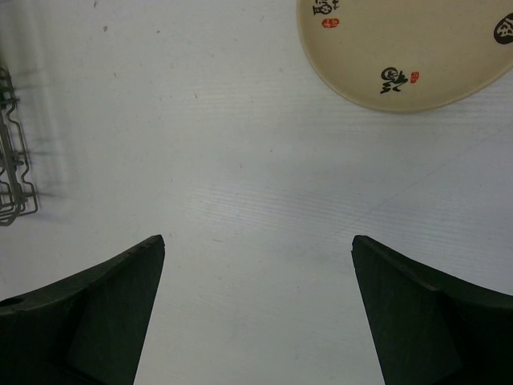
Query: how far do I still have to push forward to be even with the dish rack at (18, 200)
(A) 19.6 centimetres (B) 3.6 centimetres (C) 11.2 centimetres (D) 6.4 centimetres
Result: A
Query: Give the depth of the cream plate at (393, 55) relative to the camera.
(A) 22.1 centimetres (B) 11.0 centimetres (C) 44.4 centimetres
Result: A
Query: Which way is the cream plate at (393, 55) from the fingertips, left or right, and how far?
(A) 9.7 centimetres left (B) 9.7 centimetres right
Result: B
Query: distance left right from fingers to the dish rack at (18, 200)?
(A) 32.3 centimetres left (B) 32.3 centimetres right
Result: A
